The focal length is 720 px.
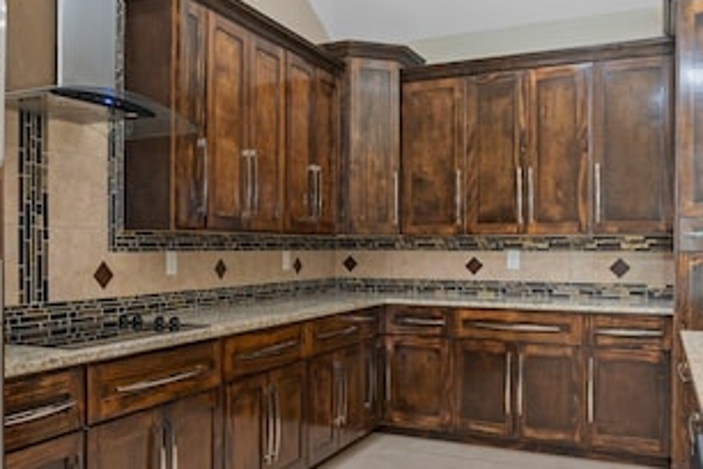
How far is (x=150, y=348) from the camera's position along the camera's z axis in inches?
103

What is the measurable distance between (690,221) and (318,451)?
2.32 meters

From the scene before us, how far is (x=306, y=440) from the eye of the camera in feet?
12.3

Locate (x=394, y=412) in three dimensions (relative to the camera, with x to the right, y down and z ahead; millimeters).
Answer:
(272, 1168, 4702)

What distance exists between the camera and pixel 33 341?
2.76 m

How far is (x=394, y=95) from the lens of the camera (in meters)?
4.93

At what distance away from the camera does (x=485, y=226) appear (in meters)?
4.74

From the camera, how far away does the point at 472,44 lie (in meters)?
5.20

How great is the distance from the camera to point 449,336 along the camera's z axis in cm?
458

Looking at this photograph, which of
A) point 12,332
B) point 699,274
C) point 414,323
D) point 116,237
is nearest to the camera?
point 12,332

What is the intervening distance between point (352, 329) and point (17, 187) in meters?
2.16

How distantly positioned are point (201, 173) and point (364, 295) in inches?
89.6

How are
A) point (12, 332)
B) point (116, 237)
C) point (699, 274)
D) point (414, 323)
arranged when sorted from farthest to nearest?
point (414, 323), point (699, 274), point (116, 237), point (12, 332)

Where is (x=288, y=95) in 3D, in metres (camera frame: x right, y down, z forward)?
(-0.37, -0.80, 4.13)

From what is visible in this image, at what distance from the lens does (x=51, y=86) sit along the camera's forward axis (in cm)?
237

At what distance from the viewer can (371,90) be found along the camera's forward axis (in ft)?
15.9

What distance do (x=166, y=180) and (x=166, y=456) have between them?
1.18 meters

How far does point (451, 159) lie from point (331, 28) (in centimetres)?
144

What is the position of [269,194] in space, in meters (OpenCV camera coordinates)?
(-0.45, -0.22, 3.89)

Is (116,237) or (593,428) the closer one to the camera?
(116,237)

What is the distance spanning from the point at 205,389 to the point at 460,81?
285 cm

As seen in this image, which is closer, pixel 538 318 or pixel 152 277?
pixel 152 277

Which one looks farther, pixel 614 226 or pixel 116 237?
pixel 614 226
